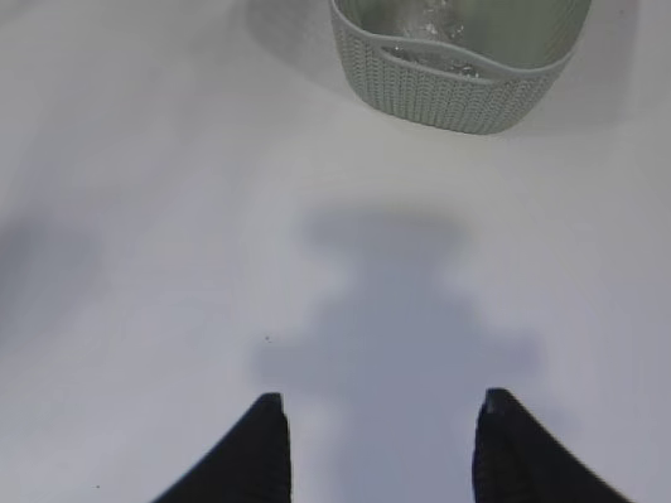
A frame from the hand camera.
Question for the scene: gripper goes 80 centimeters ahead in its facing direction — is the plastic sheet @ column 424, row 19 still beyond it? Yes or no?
no

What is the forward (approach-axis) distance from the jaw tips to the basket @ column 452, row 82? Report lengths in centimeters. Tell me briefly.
I'd say 27.6 centimeters.

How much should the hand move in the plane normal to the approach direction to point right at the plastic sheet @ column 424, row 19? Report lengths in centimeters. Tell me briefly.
Move 3.6 centimeters to the right and 5.9 centimeters up.

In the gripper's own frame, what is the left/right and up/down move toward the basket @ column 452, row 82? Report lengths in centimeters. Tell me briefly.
4.7 centimeters to the right and 2.8 centimeters up, roughly.

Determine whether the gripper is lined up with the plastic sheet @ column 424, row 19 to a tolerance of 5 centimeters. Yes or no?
no

